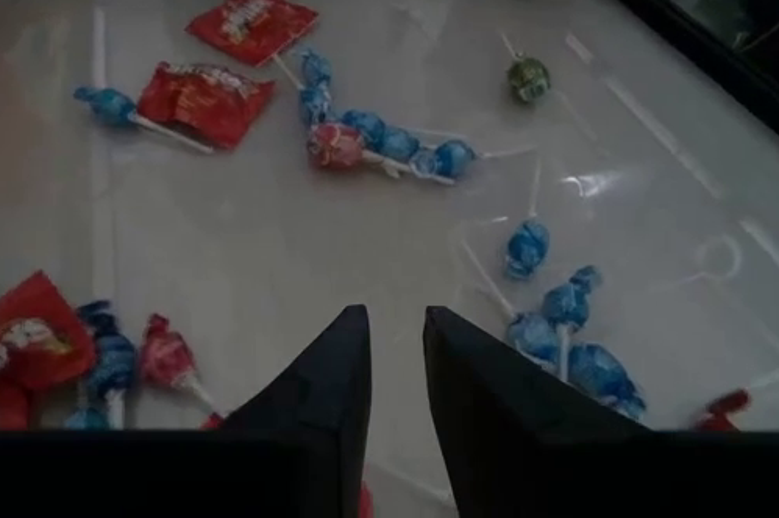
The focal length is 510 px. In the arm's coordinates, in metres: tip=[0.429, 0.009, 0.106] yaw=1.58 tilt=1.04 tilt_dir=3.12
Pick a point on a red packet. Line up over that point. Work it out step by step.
Red packet: pixel (21, 348)
Spot straight below the gripper: (363, 471)
Gap right in the image ≈ -0.130 m
Gap up in the image ≈ 0.032 m
Image right, in the arm's axes = (cos(yaw), sin(yaw)) = (cos(1.58), sin(1.58)) = (-0.009, 1.000)
Image up, in the arm's axes = (-sin(yaw), cos(yaw)) = (-1.000, -0.009)
Move = gap right × image right + gap up × image up = -0.130 × (-0.009, 1.000) + 0.032 × (-1.000, -0.009) = (-0.031, -0.130) m
Goal = tip + move = (0.429, 0.009) + (-0.031, -0.130) = (0.398, -0.121) m
Distance to move = √((-0.031)² + (-0.130)²) = 0.134 m
Already lined up (within 0.02 m)? 0.134 ≥ 0.02, so no
